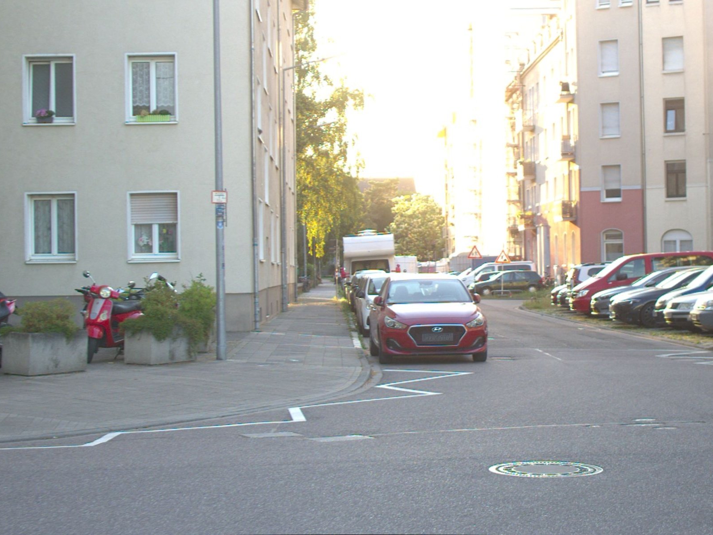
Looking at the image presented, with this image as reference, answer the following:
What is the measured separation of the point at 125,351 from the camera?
23.5m

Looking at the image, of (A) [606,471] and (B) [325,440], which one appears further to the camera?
(B) [325,440]

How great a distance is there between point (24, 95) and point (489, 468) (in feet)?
82.6

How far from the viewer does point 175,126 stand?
34.5m

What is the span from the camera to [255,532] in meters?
8.71

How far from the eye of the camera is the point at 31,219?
1353 inches

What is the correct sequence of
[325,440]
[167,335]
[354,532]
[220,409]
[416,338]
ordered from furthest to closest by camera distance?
1. [416,338]
2. [167,335]
3. [220,409]
4. [325,440]
5. [354,532]

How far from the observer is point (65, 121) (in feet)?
113

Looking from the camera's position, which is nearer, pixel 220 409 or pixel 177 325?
pixel 220 409

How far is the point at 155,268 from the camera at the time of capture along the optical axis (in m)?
34.4

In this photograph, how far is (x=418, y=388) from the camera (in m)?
21.7

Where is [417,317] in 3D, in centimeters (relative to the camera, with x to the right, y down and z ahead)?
(100, 81, 2501)

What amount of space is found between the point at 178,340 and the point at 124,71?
42.7 feet

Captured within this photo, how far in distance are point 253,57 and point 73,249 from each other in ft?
19.6

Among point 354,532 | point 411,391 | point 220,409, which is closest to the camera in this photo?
point 354,532

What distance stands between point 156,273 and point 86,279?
5.17 feet

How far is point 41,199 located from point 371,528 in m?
26.7

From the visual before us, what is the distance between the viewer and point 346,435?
1533 cm

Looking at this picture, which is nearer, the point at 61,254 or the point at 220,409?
the point at 220,409

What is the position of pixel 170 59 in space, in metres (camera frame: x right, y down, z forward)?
(-4.18, -4.66, 34.41)

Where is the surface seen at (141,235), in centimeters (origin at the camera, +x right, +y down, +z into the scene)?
(-486, -72, 3440)

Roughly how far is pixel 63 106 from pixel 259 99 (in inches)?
176

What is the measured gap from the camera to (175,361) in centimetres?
2303
